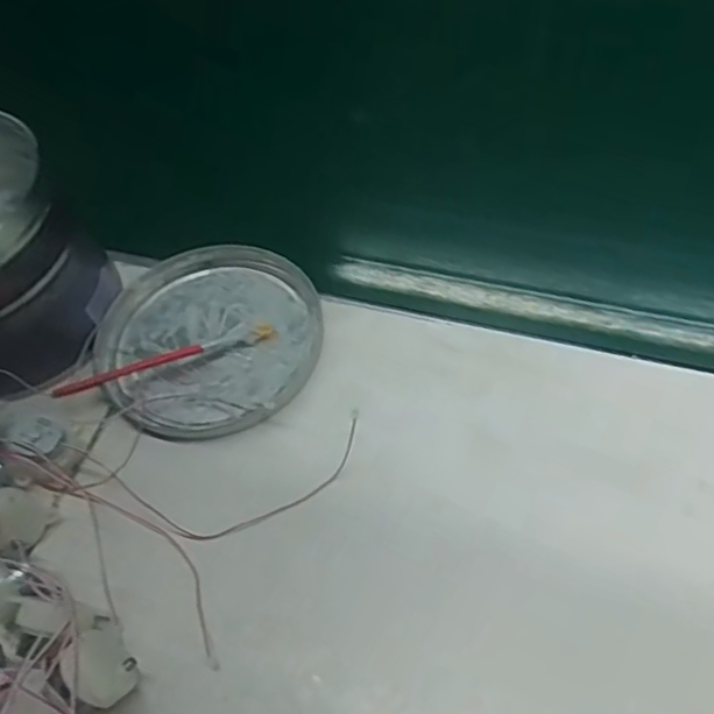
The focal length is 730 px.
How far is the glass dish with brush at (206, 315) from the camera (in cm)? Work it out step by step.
Edges: (94, 343), (322, 343)
True size across the view: about 13.5 cm
Size in pixels = 322 - 94 = 228 px
Distance from the camera = focal length * true size / size in pixels = 730 * 13.5 / 228 = 43.2 cm
